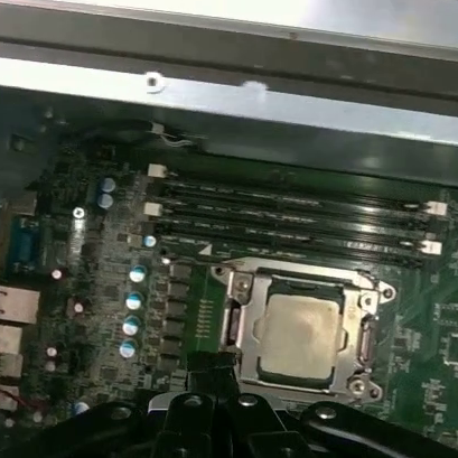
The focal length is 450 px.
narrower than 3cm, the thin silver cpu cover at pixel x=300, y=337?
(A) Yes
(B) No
(B)
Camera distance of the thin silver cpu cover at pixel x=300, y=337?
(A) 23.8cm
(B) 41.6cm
(A)
